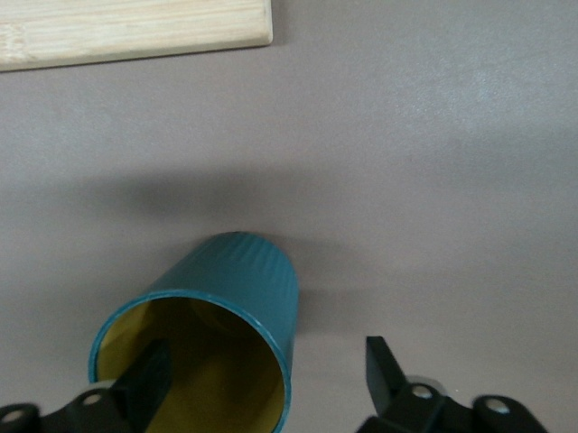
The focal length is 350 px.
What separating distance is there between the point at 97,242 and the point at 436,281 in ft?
0.70

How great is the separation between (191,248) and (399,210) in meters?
0.13

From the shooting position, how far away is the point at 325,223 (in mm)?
208

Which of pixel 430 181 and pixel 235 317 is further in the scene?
pixel 235 317

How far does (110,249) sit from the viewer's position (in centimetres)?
22.2

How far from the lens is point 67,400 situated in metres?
0.25

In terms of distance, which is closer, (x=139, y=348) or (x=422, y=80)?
(x=139, y=348)

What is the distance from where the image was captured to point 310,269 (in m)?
0.21

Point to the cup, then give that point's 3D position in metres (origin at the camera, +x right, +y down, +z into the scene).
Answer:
(245, 280), at (-0.019, 0.026, 0.144)

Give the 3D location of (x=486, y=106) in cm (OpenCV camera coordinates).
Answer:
(10.6, -6.0, 18.8)

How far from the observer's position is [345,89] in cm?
19.2

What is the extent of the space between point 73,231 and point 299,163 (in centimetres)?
14.9

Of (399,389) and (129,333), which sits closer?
(399,389)

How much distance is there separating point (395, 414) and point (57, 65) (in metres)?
0.22

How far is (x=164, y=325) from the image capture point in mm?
184

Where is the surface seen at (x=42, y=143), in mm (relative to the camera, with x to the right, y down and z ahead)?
(-150, -45, 209)

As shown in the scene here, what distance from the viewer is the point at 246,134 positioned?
0.20 meters

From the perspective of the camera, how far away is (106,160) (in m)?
0.21
